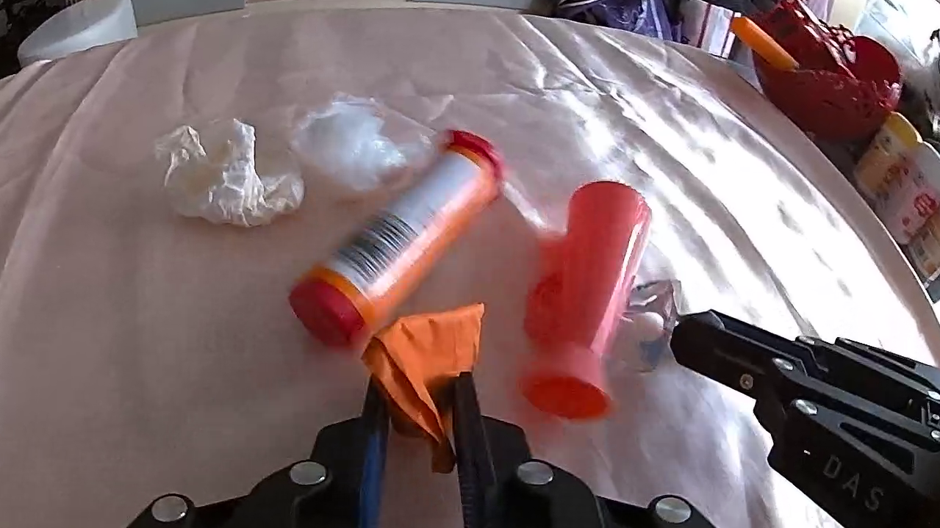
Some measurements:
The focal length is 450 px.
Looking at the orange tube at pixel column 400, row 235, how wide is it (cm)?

2.5 centimeters.

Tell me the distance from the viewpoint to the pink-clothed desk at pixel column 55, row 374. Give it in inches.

4.7 inches.

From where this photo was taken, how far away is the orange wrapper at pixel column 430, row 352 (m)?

0.110 meters.

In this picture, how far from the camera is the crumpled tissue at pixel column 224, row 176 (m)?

0.145 meters.

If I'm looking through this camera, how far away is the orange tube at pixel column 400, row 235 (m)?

0.143 meters.

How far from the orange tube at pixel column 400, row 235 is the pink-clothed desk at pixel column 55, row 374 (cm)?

13.5 centimeters.

